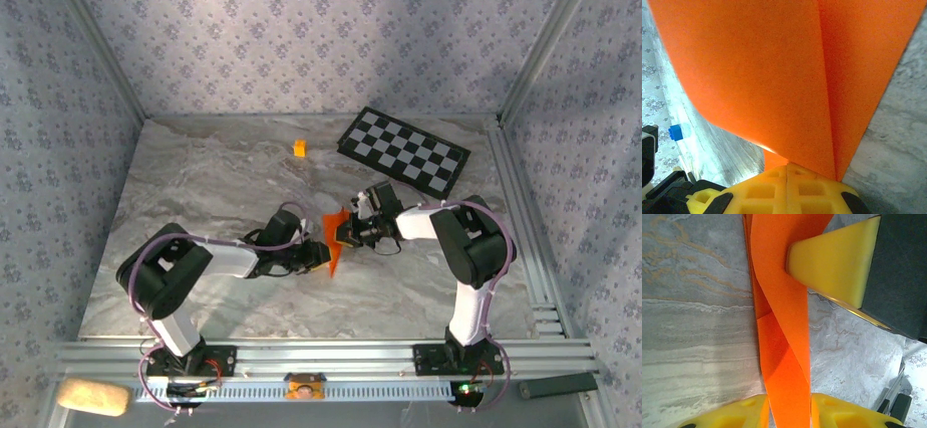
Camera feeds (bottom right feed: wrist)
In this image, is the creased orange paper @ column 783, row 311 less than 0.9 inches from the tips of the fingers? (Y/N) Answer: N
